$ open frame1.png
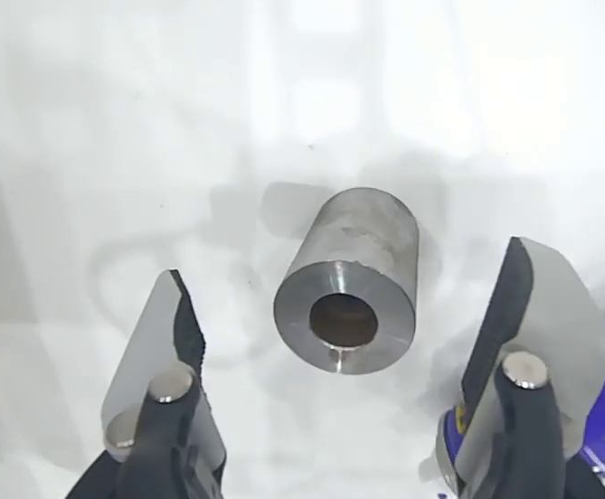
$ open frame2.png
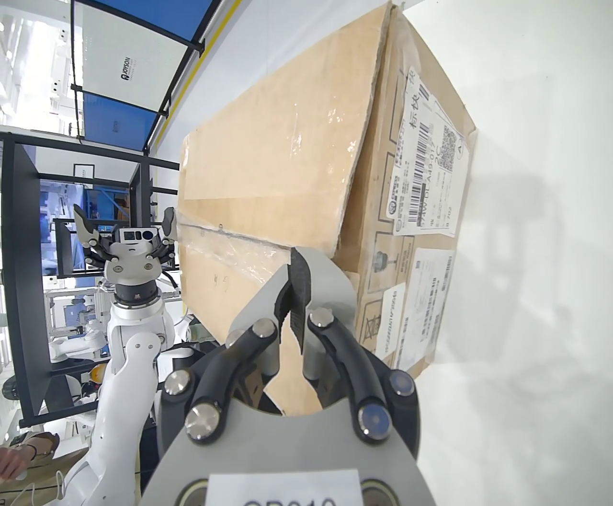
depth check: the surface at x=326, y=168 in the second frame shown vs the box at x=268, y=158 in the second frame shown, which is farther the box at x=268, y=158 in the second frame shown
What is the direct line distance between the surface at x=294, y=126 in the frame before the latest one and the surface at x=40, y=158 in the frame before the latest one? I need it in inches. 4.0 inches
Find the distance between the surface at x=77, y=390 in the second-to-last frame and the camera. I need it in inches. 9.8 inches
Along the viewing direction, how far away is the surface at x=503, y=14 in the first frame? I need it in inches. 4.4 inches
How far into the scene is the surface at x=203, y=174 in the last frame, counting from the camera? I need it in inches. 11.0 inches
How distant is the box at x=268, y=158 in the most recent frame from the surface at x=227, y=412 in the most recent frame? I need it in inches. 6.6 inches
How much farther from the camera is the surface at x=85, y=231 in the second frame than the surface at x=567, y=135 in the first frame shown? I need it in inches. 6.4 inches
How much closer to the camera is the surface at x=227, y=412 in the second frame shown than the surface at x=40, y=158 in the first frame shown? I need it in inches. 4.5 inches
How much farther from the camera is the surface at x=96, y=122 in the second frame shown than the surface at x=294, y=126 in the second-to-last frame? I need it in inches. 96.8 inches
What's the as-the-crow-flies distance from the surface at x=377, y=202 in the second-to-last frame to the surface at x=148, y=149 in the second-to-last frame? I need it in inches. 3.3 inches
